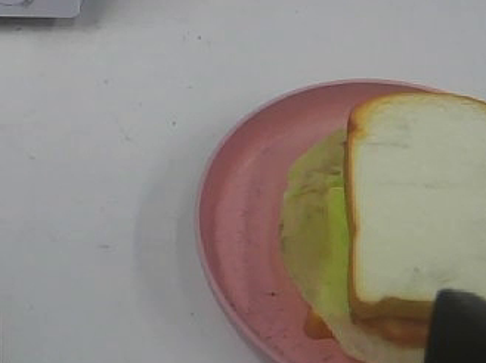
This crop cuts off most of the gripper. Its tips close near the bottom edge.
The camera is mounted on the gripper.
remaining TCP advance to the pink plate near (235, 205) - 287 mm
the pink plate near (235, 205) horizontal offset from tool tip - right by 20 mm
the sandwich near (449, 219) approach depth from fingertips - 228 mm
sideways move to the sandwich near (449, 219) - right by 123 mm
